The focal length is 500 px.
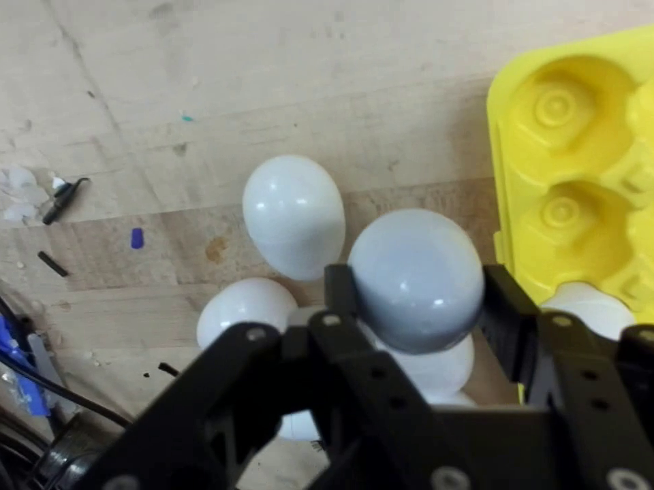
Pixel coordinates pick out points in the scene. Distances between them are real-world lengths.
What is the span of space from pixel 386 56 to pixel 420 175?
0.056m

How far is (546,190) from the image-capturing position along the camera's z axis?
197mm

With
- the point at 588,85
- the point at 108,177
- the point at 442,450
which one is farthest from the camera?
the point at 108,177

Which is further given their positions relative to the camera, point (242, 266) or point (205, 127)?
point (242, 266)

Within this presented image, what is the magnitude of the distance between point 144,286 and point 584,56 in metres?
0.256

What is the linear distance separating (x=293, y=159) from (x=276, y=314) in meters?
0.080

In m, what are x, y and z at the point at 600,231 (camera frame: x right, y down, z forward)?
(0.117, -0.006, 0.215)

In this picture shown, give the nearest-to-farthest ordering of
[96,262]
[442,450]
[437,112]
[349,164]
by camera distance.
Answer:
1. [442,450]
2. [437,112]
3. [349,164]
4. [96,262]

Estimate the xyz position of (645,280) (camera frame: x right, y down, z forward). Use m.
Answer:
(0.129, 0.014, 0.202)

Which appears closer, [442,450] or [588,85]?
[442,450]

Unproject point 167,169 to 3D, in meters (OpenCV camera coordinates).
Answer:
(-0.084, -0.039, 0.262)

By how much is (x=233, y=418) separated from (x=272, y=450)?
10.91 inches

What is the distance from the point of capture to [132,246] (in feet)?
0.948

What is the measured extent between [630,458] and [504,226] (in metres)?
0.141

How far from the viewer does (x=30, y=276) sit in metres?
0.321

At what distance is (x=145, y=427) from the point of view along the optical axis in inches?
3.47

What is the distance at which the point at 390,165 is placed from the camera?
0.235m

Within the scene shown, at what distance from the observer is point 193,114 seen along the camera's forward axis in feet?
0.802

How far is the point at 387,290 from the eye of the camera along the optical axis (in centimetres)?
14.5

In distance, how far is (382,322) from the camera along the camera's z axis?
148mm

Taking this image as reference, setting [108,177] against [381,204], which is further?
[108,177]

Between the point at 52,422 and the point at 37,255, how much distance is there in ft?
0.473

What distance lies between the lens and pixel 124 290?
1.014 ft
